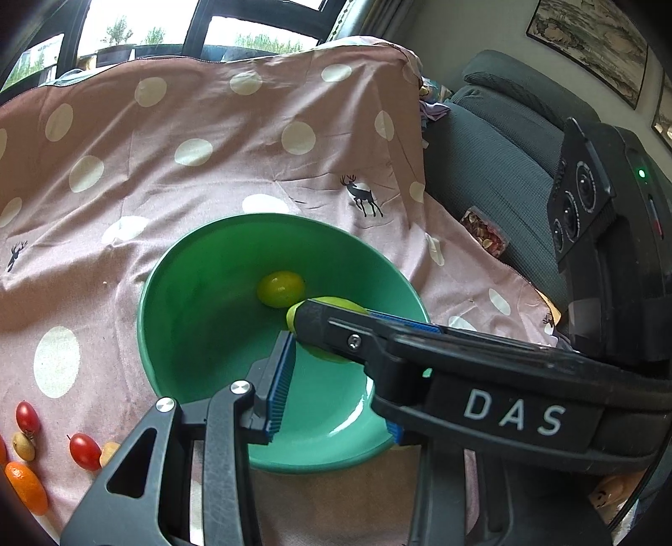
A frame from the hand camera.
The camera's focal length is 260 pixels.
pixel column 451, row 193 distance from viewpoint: 57.6 centimeters
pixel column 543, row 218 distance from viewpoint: 48.8 centimeters
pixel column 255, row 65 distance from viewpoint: 39.4 centimeters
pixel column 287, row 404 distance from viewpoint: 18.5 centimeters
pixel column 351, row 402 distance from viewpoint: 19.9 centimeters
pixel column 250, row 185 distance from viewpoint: 38.2 centimeters
